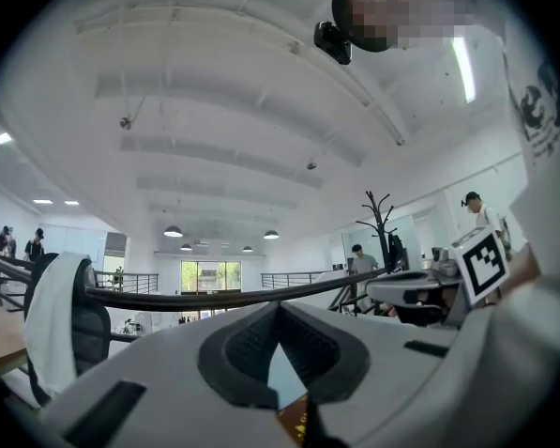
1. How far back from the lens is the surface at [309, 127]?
I'd say 8.2 feet.
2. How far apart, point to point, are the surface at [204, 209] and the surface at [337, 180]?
Straight line: 15.3 feet.
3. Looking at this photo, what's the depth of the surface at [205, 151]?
9.5 feet from the camera.
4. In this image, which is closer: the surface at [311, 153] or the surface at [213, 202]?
The surface at [311, 153] is in front.
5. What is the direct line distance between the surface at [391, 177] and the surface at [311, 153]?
That's roughly 6.4 feet.
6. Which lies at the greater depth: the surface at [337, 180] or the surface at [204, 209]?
Probably the surface at [204, 209].
